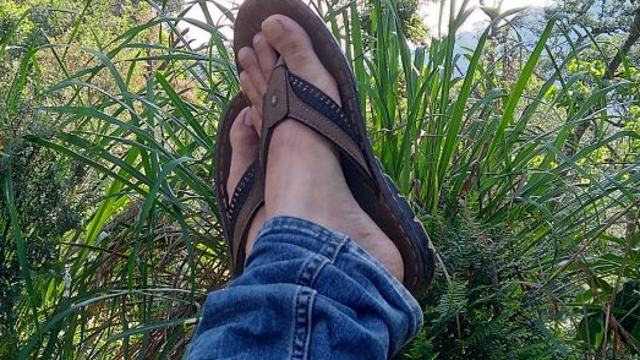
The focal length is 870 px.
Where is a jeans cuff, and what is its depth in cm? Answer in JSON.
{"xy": [340, 260], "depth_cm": 71.8}
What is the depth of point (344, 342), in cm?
65.7
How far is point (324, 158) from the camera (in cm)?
98.9
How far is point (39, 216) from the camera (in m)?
1.037
